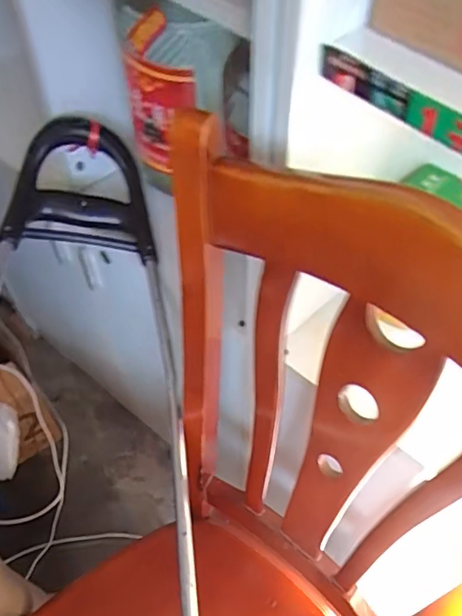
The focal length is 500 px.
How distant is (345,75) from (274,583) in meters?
0.634

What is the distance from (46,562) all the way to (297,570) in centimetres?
72.5

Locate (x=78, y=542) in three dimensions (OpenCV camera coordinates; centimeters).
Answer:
(-36.2, 55.9, 109.4)

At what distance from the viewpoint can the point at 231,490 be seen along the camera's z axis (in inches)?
26.69

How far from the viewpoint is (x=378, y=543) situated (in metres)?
0.480

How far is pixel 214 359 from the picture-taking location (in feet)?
1.967

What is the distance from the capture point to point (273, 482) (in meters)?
0.799

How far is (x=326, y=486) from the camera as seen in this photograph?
51.6 cm

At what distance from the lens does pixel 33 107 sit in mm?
1313

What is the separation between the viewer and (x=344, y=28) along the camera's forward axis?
487mm

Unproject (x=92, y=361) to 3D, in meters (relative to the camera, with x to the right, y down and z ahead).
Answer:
(-0.359, 0.171, 1.365)

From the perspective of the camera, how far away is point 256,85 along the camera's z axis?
0.519 metres

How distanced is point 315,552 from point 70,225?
60.3 cm

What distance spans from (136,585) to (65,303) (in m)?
0.717

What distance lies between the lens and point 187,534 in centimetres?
50.1

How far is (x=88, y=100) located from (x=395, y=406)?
1035 millimetres

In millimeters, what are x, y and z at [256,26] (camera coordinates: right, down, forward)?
(24, -198, 482)
